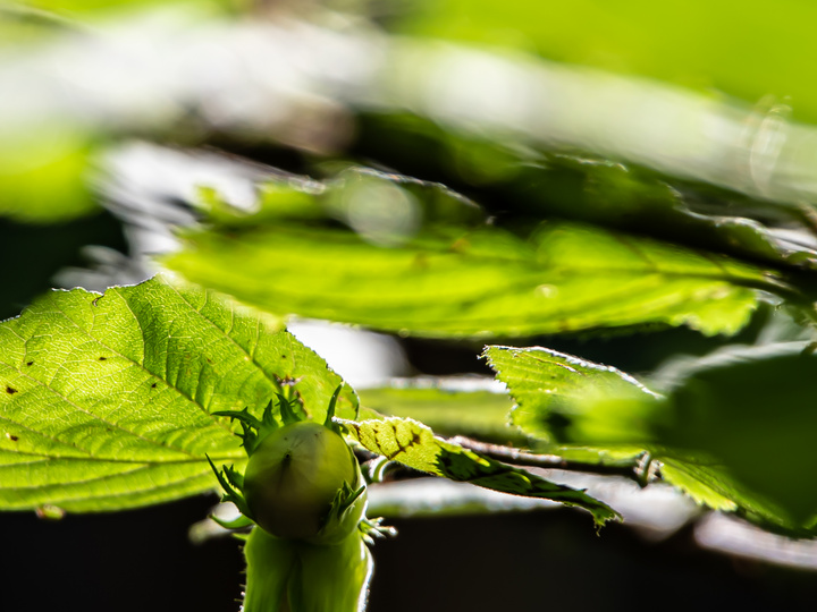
**Do you know how wide the small unripe nut @ (297, 481) is? In inches, please.**
Around 0.6 inches

**What distance separates the small unripe nut @ (297, 481) from the camera? In inches, please.**
Around 9.2 inches

